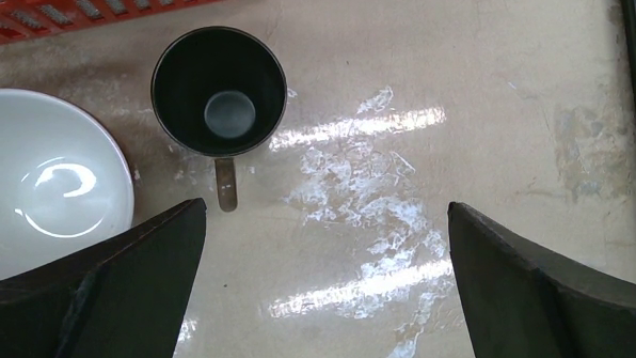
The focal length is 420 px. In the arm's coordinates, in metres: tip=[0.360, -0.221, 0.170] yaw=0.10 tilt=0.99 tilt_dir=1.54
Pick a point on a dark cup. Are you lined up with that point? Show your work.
Dark cup: at (219, 84)
Spot straight below the gripper: (291, 204)
Offset right in the image ≈ -0.051 m
Offset up in the image ≈ 0.079 m
Image right, in the arm's axes = (cos(yaw), sin(yaw)) = (cos(0.10), sin(0.10)) = (0.995, 0.100)
Image up, in the arm's axes = (-sin(yaw), cos(yaw)) = (-0.100, 0.995)
Move = offset right × image right + offset up × image up = -0.051 × (0.995, 0.100) + 0.079 × (-0.100, 0.995) = (-0.059, 0.074) m
Target = tip + move = (0.360, -0.221) + (-0.059, 0.074) = (0.301, -0.147) m
Length of the move = √((-0.059)² + 0.074²) = 0.095 m
Lined up (within 0.02 m)? 0.095 ≥ 0.02, so no
